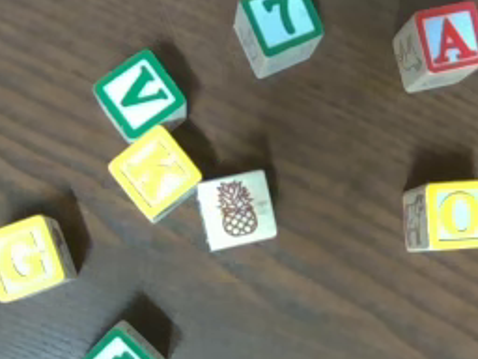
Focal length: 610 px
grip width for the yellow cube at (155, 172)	3 cm
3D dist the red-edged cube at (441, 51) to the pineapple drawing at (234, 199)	12 cm
